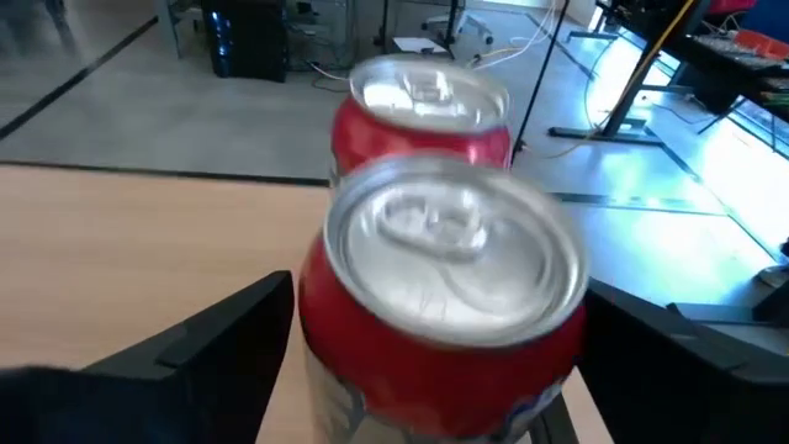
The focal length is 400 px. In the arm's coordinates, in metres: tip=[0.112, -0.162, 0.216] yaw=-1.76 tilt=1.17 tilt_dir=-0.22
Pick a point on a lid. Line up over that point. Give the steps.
Lid: pixel (453, 246)
Where the gripper would land: (430, 287)
Error right in the image ≈ 0.000 m
Error up in the image ≈ -0.011 m (measured in the arm's xy plane; from this camera angle, the point appears above the landing spot)
Image right, in the arm's axes = (cos(yaw), sin(yaw)) = (cos(-1.76), sin(-1.76)) = (-0.188, -0.982)
Image up, in the arm's axes = (-sin(yaw), cos(yaw)) = (0.982, -0.188)
Move = error right · image right + error up · image up = 0.000 · (-0.188, -0.982) + (-0.011) · (0.982, -0.188) = (-0.011, 0.002) m
Target = tip + move = (0.112, -0.162) + (-0.011, 0.002) = (0.101, -0.160) m
Distance to move = √((-0.011)² + 0.002²) = 0.011 m
Lined up already (within 0.02 m)? 0.011 < 0.02, so yes
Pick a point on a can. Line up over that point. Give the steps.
Can: pixel (441, 283)
Where the gripper would land: (430, 287)
Error right in the image ≈ -0.003 m
Error up in the image ≈ -0.019 m
Image right, in the arm's axes = (cos(yaw), sin(yaw)) = (cos(-1.76), sin(-1.76)) = (-0.188, -0.982)
Image up, in the arm's axes = (-sin(yaw), cos(yaw)) = (0.982, -0.188)
Move = error right · image right + error up · image up = -0.003 · (-0.188, -0.982) + (-0.019) · (0.982, -0.188) = (-0.018, 0.007) m
Target = tip + move = (0.112, -0.162) + (-0.018, 0.007) = (0.094, -0.155) m
Distance to move = √((-0.018)² + 0.007²) = 0.019 m
Lined up already (within 0.02 m)? 0.019 < 0.02, so yes
